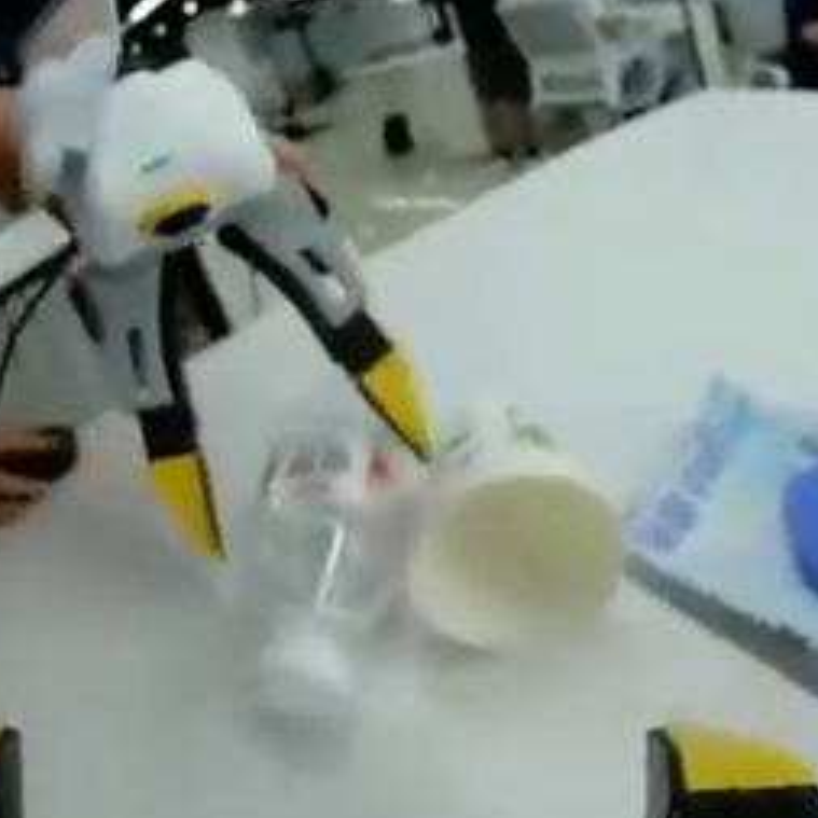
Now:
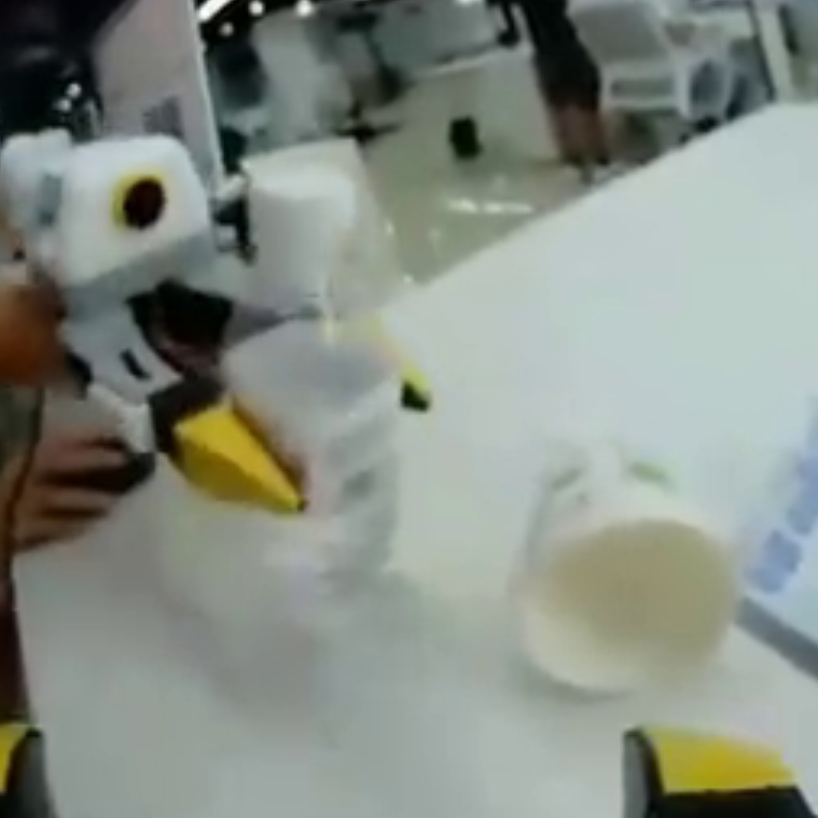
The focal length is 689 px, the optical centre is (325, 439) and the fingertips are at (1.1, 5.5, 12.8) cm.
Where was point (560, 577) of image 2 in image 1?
[448, 535]
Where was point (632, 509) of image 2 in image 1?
[515, 466]
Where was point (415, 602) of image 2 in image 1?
[326, 570]
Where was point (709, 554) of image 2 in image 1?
[595, 509]
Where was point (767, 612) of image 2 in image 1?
[660, 568]
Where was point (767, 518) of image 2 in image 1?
[664, 479]
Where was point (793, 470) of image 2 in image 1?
[692, 433]
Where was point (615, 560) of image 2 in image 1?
[500, 518]
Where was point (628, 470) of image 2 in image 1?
[519, 432]
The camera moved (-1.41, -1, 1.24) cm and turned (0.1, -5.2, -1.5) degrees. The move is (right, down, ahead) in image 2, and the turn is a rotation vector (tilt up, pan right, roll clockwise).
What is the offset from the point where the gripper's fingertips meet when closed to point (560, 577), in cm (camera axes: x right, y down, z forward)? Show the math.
In image 1: (448, 535)
Lens distortion: too large to triangulate
Estimated depth ≈ 19.5 cm
Right of the camera ≈ 7.1 cm
Down from the camera ≈ 4.1 cm
From the fingertips = (right, down, depth) - fingertips = (7.1, 4.1, 19.5) - (1.1, 5.5, 12.8) = (6.0, -1.4, 6.7) cm
Between the fingers? no
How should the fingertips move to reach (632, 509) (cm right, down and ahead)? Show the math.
In image 1: (515, 466)
Lens distortion: too large to triangulate
Estimated depth ≈ 18.7 cm
Right of the camera ≈ 9.0 cm
Down from the camera ≈ 2.0 cm
From the fingertips = (right, down, depth) - fingertips = (9.0, 2.0, 18.7) - (1.1, 5.5, 12.8) = (7.9, -3.5, 5.9) cm
Between the fingers? no
